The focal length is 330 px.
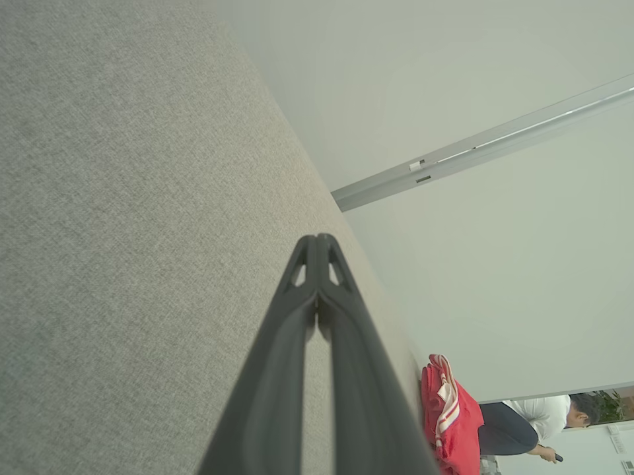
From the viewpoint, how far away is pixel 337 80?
2.232 feet

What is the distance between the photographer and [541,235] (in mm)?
858

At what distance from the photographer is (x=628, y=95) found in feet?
2.059

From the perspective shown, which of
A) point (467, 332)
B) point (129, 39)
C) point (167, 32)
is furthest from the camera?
point (467, 332)

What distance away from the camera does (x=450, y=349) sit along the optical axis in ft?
3.830

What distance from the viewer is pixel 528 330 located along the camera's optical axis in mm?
1068

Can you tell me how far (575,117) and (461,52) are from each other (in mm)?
287

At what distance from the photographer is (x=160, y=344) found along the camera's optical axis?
17.9 cm

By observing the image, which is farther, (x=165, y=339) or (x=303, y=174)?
(x=303, y=174)

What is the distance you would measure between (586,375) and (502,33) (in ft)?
3.934

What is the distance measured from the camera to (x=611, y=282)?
916mm

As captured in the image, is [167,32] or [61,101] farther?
[167,32]

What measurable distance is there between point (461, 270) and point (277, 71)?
0.740 metres

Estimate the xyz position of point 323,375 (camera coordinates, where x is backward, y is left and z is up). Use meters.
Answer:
(-0.309, -0.006, -0.131)

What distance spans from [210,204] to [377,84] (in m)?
0.570

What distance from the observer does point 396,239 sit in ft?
3.032

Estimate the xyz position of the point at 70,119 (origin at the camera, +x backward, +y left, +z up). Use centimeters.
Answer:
(-16.3, 13.4, 6.5)
